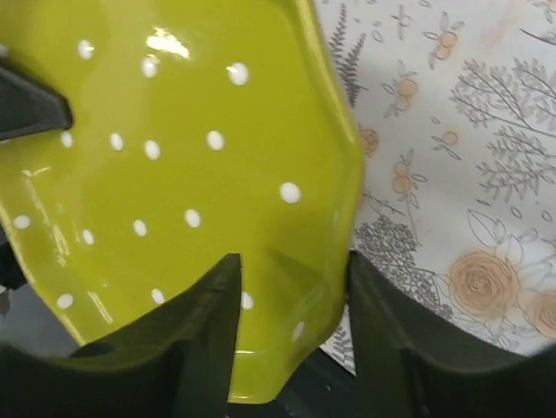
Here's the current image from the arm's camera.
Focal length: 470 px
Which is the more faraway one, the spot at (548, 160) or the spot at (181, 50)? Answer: spot at (548, 160)
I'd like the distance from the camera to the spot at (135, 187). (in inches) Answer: 8.1
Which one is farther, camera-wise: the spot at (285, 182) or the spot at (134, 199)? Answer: spot at (134, 199)
